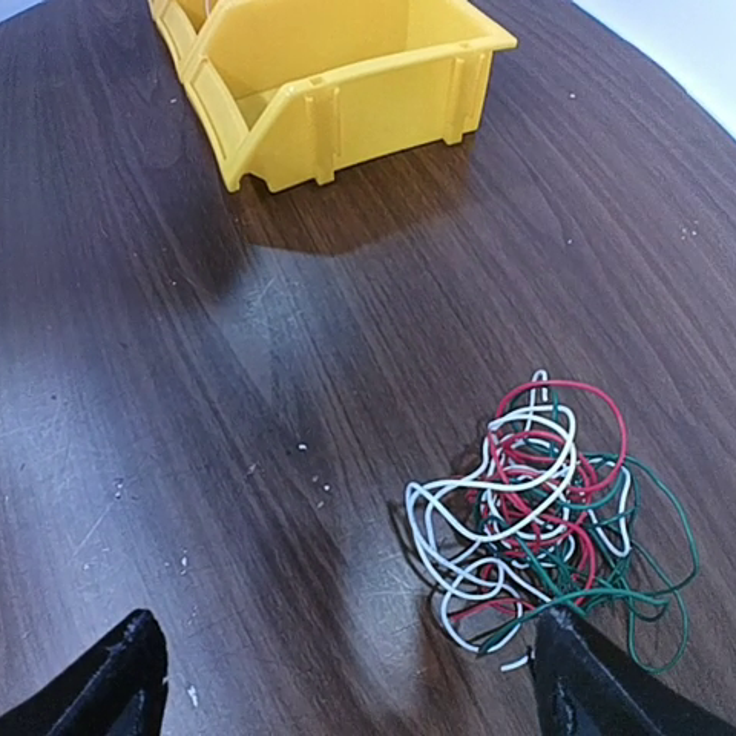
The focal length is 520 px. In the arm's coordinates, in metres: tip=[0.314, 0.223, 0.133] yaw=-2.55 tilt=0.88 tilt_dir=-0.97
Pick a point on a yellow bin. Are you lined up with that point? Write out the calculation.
Yellow bin: at (305, 88)
Spot straight below the gripper: (352, 623)
Offset right in the image ~ -0.018 m
Offset up in the image ~ 0.228 m
Image right, in the arm's axes = (cos(yaw), sin(yaw)) = (cos(-2.55), sin(-2.55)) = (-0.830, -0.558)
Image up, in the arm's axes = (-sin(yaw), cos(yaw)) = (0.558, -0.830)
Move = offset right * image right + offset up * image up = -0.018 * (-0.830, -0.558) + 0.228 * (0.558, -0.830) = (0.142, -0.179) m
Goal = tip + move = (0.314, 0.223) + (0.142, -0.179) = (0.456, 0.044) m
Length of the move = sqrt(0.142**2 + (-0.179)**2) = 0.228 m
Lined up (within 0.02 m)? 0.228 >= 0.02, so no
